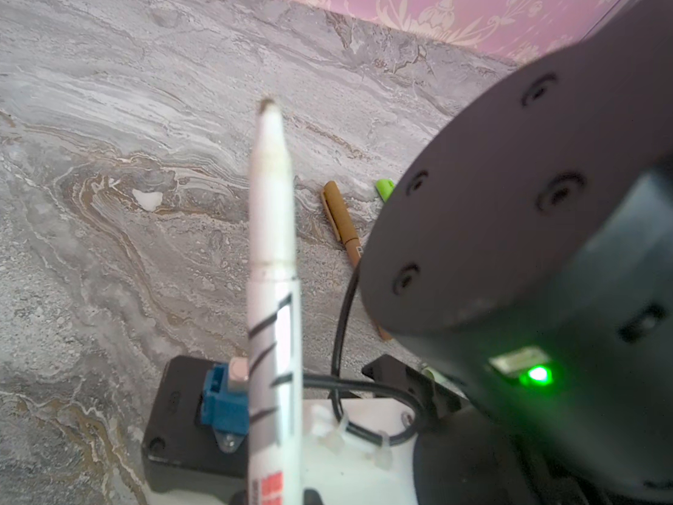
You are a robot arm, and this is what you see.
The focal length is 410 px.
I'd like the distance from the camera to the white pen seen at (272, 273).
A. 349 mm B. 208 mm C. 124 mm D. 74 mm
D.
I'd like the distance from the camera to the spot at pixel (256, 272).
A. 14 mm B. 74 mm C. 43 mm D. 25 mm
B.
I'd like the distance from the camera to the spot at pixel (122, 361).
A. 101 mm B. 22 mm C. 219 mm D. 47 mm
C.
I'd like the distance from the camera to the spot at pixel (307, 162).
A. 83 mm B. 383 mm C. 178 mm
B.
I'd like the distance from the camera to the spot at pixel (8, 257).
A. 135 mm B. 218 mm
B.
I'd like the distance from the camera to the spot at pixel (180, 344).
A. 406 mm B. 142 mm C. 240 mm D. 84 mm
C.
